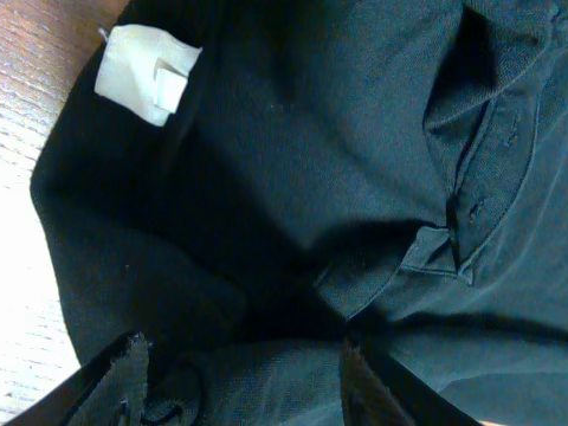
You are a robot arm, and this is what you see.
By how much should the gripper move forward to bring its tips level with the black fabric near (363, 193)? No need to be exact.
Approximately 0.09 meters.
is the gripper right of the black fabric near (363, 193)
No.
